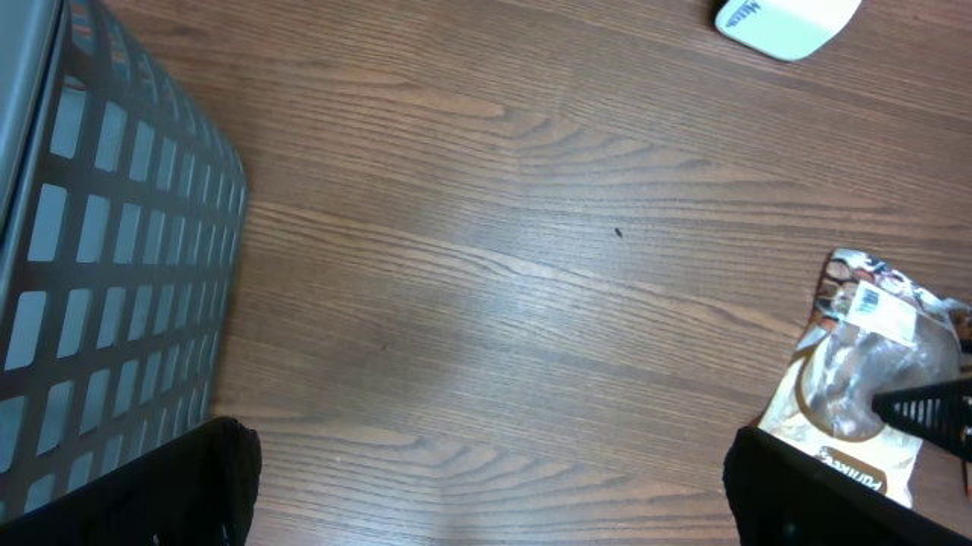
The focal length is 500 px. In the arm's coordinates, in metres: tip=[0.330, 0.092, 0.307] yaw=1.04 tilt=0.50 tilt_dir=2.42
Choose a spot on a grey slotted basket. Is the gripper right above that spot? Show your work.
Grey slotted basket: pixel (123, 196)
Going straight down, the gripper lands at: (447, 328)
Offset right in the picture ≈ -0.142 m
Offset up in the picture ≈ 0.068 m
Picture right, in the arm's axes = (cos(yaw), sin(yaw)) = (cos(1.04), sin(1.04)) = (0.506, 0.862)
Picture up, in the arm's axes = (-sin(yaw), cos(yaw)) = (-0.862, 0.506)
Move = offset right × picture right + offset up × picture up = -0.142 × (0.506, 0.862) + 0.068 × (-0.862, 0.506) = (-0.130, -0.088) m
Goal = tip + move = (0.330, 0.092) + (-0.130, -0.088) = (0.200, 0.004) m
Distance to move = √((-0.130)² + (-0.088)²) = 0.157 m
Lined up (within 0.02 m)? 0.157 ≥ 0.02, so no
